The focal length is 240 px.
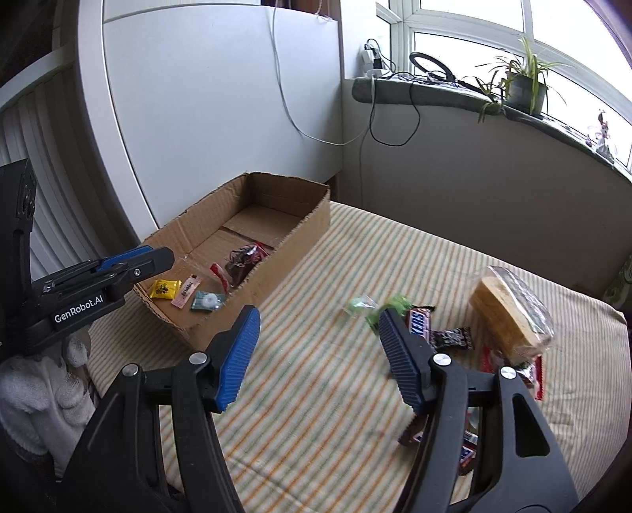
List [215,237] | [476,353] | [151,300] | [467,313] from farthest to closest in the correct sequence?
[215,237], [151,300], [467,313], [476,353]

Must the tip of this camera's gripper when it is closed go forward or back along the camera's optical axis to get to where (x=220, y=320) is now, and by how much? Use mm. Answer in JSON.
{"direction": "forward", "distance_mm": 67}

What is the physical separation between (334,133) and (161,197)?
1.793 feet

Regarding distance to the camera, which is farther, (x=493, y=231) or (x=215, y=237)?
(x=493, y=231)

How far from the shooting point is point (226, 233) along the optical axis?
1.180ft

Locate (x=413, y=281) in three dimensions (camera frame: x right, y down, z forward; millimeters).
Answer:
(116, 39, 276)

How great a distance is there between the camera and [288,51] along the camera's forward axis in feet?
1.333

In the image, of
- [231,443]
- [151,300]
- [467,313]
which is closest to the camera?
[231,443]

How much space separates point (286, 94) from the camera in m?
0.466

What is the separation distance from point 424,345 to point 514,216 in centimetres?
70.2

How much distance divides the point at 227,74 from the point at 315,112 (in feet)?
0.979

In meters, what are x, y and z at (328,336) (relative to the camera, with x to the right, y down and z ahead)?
(0.011, 0.088, 0.232)

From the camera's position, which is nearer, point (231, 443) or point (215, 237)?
point (231, 443)

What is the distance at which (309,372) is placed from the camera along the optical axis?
201mm

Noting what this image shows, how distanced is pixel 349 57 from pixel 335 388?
2.678 ft

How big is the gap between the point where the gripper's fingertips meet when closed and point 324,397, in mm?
107

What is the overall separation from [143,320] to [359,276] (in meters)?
0.282

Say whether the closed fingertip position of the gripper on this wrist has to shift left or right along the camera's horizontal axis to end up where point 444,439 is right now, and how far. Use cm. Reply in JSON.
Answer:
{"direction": "right", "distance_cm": 3.0}

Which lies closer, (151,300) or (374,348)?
(374,348)

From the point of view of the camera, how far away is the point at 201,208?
0.333 m

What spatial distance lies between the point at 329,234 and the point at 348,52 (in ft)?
2.052

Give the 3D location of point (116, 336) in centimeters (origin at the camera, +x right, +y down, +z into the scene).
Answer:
(-26.1, 11.4, 22.1)

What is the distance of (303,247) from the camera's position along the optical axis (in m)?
0.299

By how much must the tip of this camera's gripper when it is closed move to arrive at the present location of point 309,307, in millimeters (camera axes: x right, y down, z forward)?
(-9, 27, 129)

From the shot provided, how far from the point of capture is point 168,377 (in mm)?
64

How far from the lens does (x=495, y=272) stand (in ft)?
0.646

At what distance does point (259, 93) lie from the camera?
405mm
